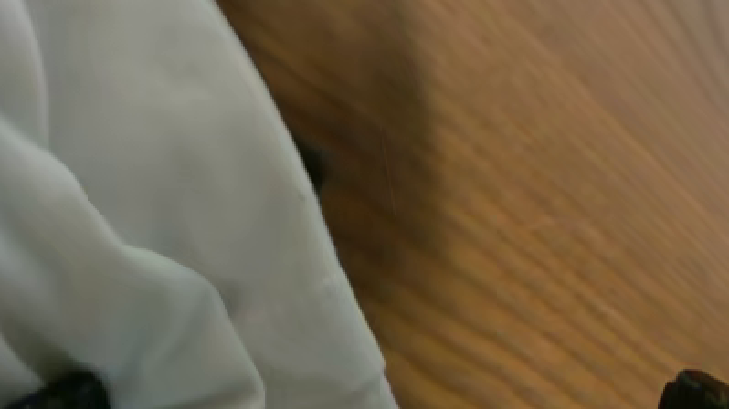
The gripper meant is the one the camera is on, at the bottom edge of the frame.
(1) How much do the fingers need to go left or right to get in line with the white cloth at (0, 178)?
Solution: left: 6.4 cm
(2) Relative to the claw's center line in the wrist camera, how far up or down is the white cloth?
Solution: up: 3.1 cm
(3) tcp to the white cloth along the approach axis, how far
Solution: 2.0 cm
